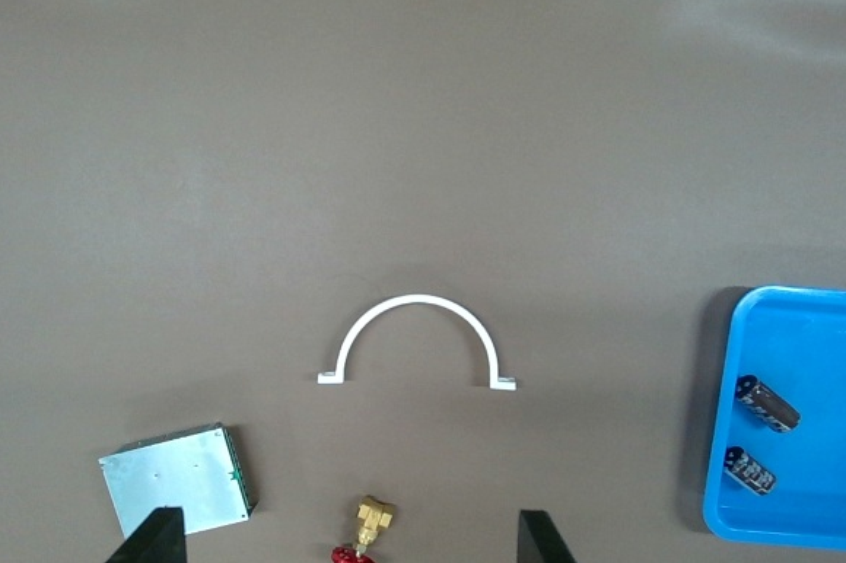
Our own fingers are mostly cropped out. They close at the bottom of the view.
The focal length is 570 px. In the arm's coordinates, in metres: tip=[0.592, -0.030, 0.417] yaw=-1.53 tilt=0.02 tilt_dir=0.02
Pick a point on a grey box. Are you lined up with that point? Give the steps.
Grey box: pixel (188, 470)
Spot straight below the gripper: (377, 357)
Gap right in the picture ≈ -0.189 m
Gap up in the picture ≈ -0.104 m
Picture right, in the arm's axes = (cos(yaw), sin(yaw)) = (cos(-1.53), sin(-1.53)) = (0.041, -0.999)
Picture up, in the arm's axes = (-sin(yaw), cos(yaw)) = (0.999, 0.041)
Move = gap right · picture right + gap up · picture up = -0.189 · (0.041, -0.999) + (-0.104) · (0.999, 0.041) = (-0.112, 0.185) m
New position = tip + move = (0.592, -0.030) + (-0.112, 0.185) = (0.480, 0.155) m
Length of the move = √((-0.112)² + 0.185²) = 0.216 m
Lined up (within 0.02 m)? 0.216 ≥ 0.02, so no
